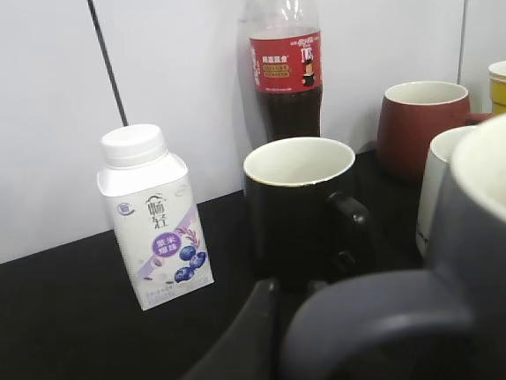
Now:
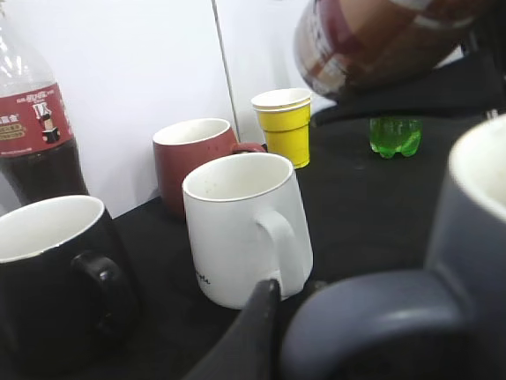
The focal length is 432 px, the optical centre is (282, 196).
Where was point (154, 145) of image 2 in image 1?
[385, 100]
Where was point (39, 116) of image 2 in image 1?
[303, 60]
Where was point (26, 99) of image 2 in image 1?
[297, 42]
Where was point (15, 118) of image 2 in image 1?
[285, 59]
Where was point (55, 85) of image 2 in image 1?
[319, 32]
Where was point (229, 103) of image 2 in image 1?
[456, 67]
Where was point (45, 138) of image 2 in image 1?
[303, 81]
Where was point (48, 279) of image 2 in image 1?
[305, 207]
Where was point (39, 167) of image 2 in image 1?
[291, 107]
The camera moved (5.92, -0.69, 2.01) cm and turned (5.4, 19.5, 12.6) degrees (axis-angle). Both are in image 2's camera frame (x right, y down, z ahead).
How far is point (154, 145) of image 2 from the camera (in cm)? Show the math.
Match in image 1: (385, 100)
Lens distortion: small
Without the rotation = (385, 100) rotated by (-5.4, -19.5, -12.6) degrees = (218, 140)
Shift in x = 218 - 154 = 64 px
Pixels from centre = 218 - 282 = -64 px
Depth = (focal length · move right - pixels from centre · move ahead) / shift = (432 · 5.92 - (-64) · 2.01) / 64 = (2557.44 - (-128.64)) / 64 = 2686.08 / 64 = 42.0 cm
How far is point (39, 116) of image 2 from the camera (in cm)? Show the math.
Match in image 1: (303, 60)
Lens distortion: small
Without the rotation = (303, 60) rotated by (-5.4, -19.5, -12.6) degrees = (127, 113)
Shift in x = 127 - 39 = 88 px
Pixels from centre = 127 - 282 = -155 px
Depth = (focal length · move right - pixels from centre · move ahead) / shift = (432 · 5.92 - (-155) · 2.01) / 88 = (2557.44 - (-311.55)) / 88 = 2868.99 / 88 = 32.6 cm
